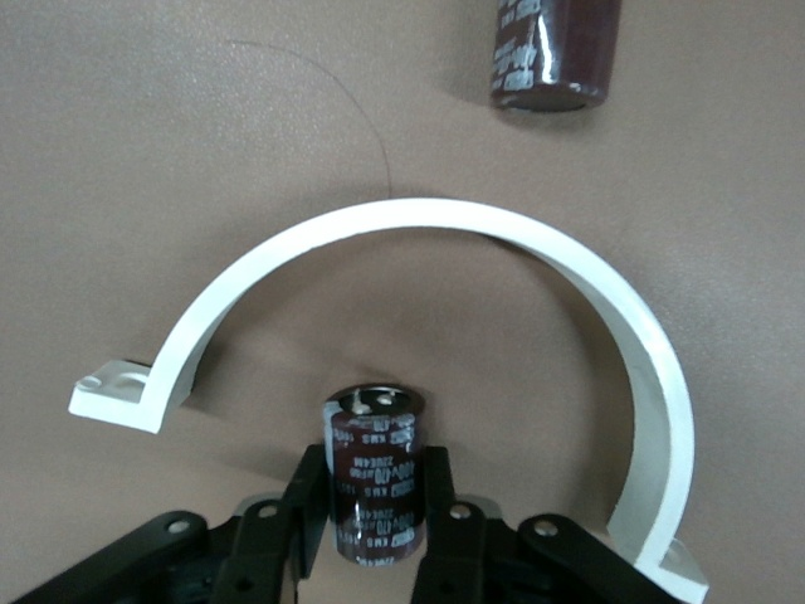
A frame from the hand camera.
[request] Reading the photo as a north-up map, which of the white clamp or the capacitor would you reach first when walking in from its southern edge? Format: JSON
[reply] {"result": "the capacitor"}
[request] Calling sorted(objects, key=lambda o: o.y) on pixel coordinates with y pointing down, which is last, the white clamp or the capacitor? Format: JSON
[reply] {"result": "the capacitor"}
